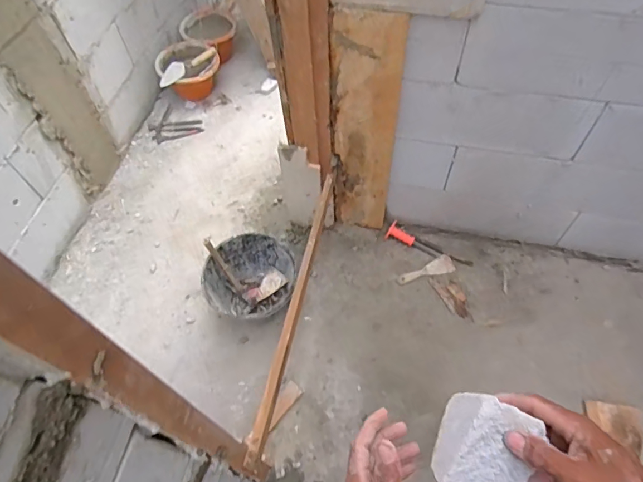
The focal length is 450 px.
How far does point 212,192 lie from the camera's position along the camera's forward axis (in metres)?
1.736

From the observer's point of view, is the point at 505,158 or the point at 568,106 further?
the point at 505,158

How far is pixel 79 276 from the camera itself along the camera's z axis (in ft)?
5.065

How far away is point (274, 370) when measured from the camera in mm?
1019

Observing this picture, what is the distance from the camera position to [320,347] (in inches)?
55.05

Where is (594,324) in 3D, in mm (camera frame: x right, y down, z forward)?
(856, 261, 1402)

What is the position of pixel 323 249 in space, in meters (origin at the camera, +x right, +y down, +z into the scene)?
(0.007, 0.030, 1.570)

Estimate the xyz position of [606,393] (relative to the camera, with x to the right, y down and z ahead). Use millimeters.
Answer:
(822, 441, 1289)

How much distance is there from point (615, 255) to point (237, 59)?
1.776 m

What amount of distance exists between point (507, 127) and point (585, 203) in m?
0.404

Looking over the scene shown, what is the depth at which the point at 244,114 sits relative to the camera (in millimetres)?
1953

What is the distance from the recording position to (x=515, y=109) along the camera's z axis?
44.15 inches

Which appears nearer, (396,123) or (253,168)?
(396,123)

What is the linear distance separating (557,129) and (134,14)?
157.6 centimetres

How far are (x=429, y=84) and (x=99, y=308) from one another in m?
1.215

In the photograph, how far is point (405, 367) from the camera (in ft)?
4.543

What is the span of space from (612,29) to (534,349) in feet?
2.949

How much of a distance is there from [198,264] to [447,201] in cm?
86.9

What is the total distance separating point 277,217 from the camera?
1.651 m

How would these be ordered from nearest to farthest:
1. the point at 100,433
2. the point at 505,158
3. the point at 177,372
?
1. the point at 100,433
2. the point at 505,158
3. the point at 177,372

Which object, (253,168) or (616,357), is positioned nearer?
(616,357)

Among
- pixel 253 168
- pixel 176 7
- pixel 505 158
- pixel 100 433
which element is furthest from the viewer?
pixel 176 7

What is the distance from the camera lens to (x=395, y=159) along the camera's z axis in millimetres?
1343
